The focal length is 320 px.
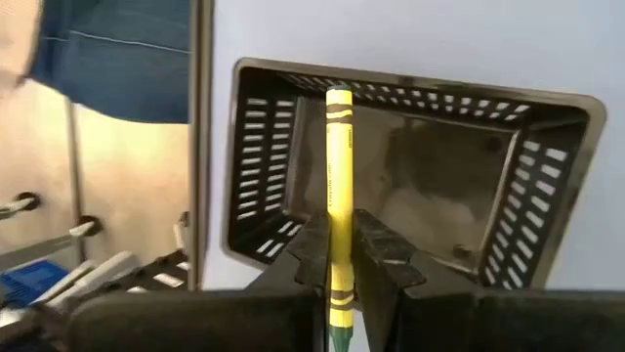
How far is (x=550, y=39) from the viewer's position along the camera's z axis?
0.150 metres

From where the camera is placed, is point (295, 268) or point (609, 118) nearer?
point (295, 268)

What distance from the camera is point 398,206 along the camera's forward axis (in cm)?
19.3

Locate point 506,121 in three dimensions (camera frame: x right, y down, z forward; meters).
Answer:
(0.095, -0.025, 0.153)

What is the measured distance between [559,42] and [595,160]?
0.059m

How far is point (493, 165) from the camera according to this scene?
0.549 feet

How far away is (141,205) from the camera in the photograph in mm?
1387

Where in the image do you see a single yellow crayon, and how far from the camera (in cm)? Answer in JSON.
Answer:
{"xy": [339, 186], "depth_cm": 10.3}

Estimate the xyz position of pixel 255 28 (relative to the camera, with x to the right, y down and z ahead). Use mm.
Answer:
(-38, -100, 218)

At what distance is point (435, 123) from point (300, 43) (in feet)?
0.324

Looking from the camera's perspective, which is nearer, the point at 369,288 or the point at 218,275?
the point at 369,288

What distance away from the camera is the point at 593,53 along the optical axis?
14.4cm

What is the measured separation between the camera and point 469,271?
0.179 meters

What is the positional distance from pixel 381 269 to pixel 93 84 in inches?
21.58

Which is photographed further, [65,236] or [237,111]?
[65,236]

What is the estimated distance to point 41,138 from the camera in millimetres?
1643

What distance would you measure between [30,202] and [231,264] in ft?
6.970

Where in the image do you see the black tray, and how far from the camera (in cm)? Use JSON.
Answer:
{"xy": [274, 176], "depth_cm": 21.2}

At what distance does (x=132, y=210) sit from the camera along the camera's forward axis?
1.419 meters
